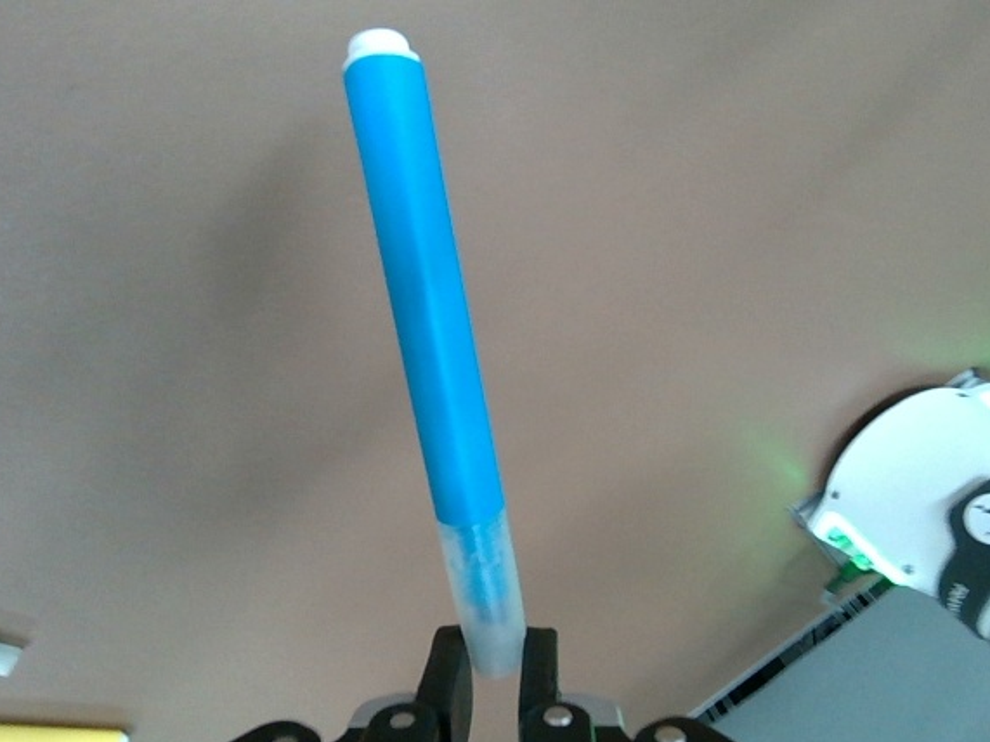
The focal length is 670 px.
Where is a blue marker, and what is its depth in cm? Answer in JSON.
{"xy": [425, 331], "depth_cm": 13.0}
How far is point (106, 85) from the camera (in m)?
0.249
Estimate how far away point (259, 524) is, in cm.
38.8
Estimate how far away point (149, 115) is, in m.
0.259
